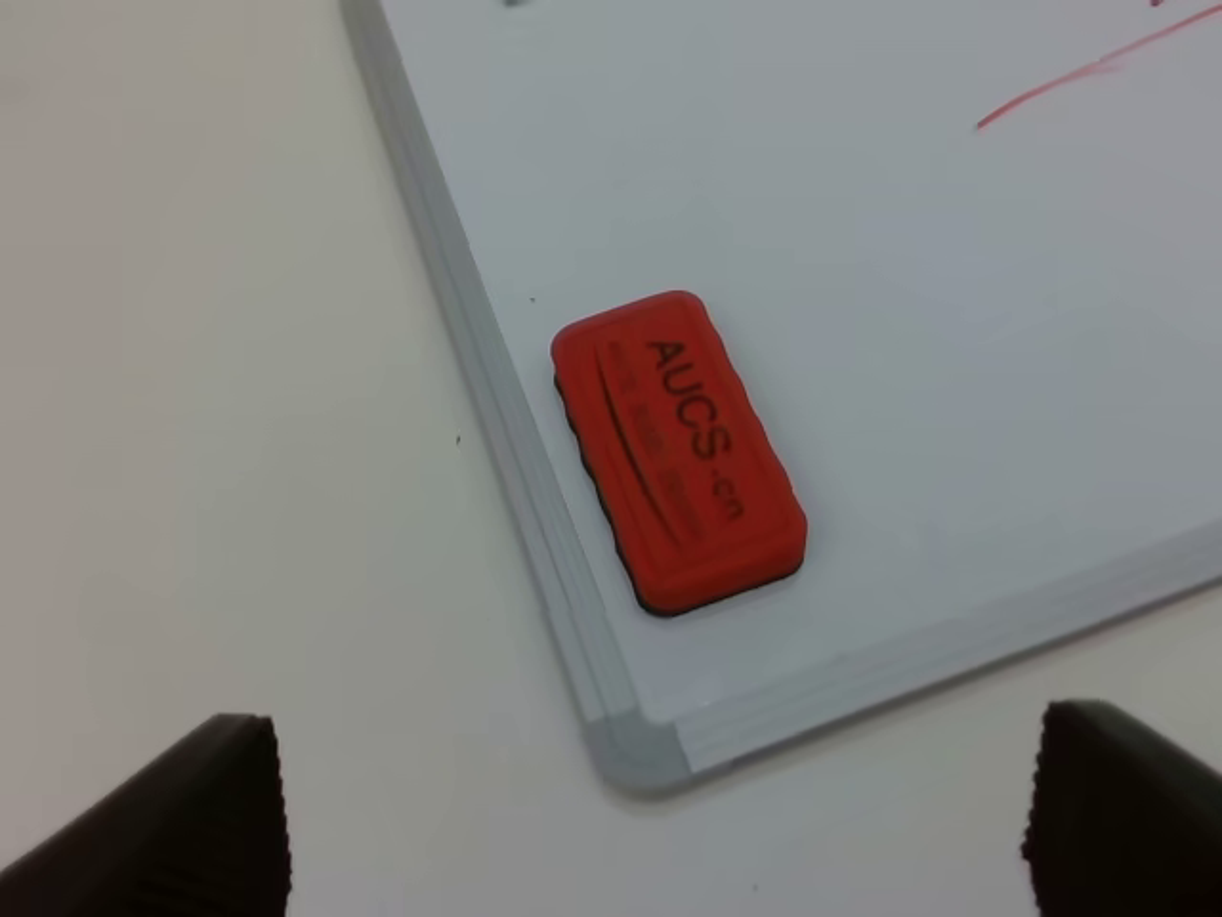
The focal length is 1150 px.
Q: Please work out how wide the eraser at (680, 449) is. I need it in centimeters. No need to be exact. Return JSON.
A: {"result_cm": 6}
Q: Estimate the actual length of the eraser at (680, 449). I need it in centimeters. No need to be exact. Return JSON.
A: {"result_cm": 11}
